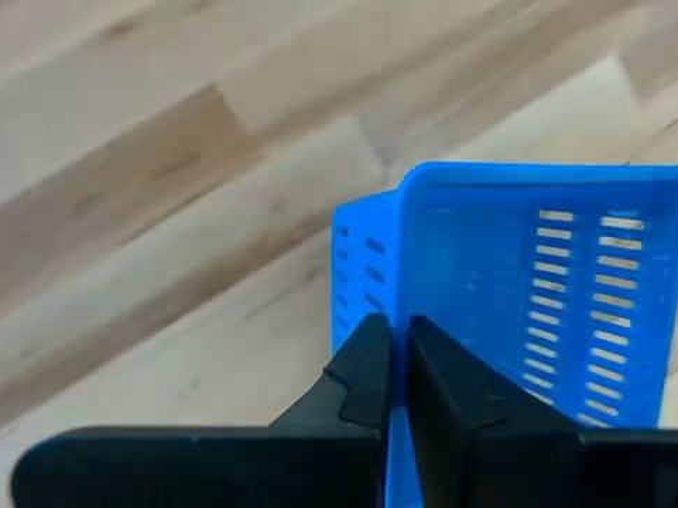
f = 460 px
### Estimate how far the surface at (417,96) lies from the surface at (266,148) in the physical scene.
3.2 inches

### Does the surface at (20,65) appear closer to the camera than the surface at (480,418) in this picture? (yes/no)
No

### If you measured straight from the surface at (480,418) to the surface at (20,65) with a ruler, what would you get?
9.9 inches

